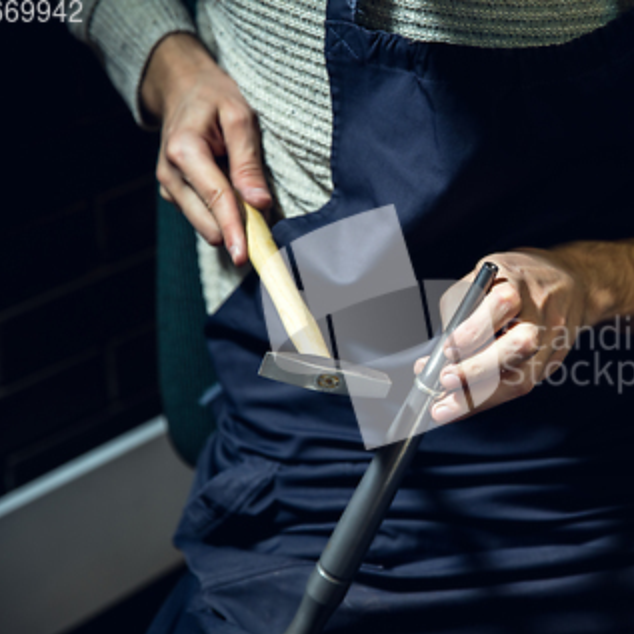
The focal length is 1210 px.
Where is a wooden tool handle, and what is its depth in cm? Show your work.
Location: (283, 287)
Endpoints: (243, 205), (317, 355)
Span in pixels = sqrt((317 - 243)^2 + (355 - 205)^2) = 167 px
Real span ≈ 13.1 cm
Depth = focal length * real span / span in pixels = 1210 * 13.1 / 167 = 94.9 cm
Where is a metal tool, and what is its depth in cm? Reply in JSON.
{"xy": [375, 495], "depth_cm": 88.0}
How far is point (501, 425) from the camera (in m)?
1.02
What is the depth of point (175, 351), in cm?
116.1
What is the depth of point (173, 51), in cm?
110.6
